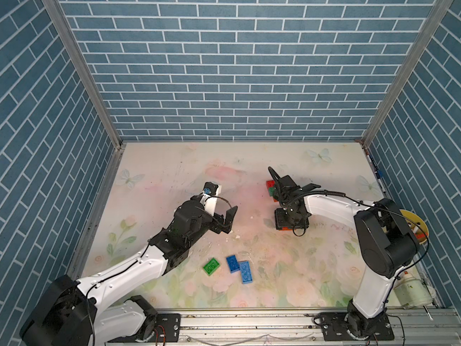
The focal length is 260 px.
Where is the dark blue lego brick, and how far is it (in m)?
(232, 261), 0.868 m
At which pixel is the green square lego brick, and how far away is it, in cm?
(210, 267), 85.2 cm
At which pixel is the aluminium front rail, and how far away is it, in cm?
(157, 328), 74.3 cm
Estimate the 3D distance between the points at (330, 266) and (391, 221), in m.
0.418
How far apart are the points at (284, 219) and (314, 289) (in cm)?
23.4
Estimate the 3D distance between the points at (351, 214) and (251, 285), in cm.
43.9
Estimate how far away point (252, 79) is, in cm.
102.0
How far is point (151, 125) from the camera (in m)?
1.201
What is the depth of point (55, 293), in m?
0.427
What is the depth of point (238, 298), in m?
0.808
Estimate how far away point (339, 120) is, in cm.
118.0
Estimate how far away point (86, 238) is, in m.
0.978
